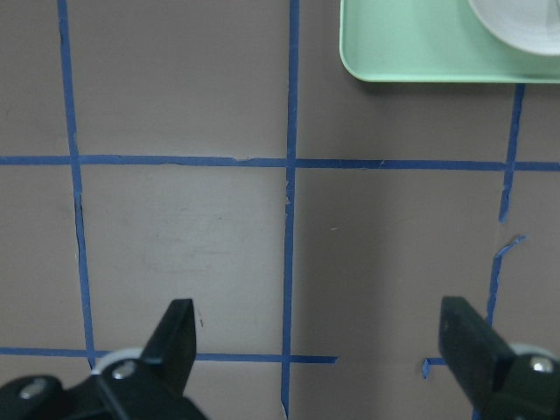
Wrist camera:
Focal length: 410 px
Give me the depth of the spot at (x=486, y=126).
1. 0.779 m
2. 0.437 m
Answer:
2. 0.437 m
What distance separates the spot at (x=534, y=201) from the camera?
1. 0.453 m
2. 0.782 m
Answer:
1. 0.453 m
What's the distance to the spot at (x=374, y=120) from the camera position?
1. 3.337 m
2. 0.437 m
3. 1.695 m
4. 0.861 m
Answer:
2. 0.437 m
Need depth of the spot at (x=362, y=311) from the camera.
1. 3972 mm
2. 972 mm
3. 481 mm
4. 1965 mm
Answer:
3. 481 mm
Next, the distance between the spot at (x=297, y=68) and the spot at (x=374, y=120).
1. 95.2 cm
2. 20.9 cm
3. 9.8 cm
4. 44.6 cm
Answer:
3. 9.8 cm
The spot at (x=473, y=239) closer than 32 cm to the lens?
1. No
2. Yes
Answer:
1. No
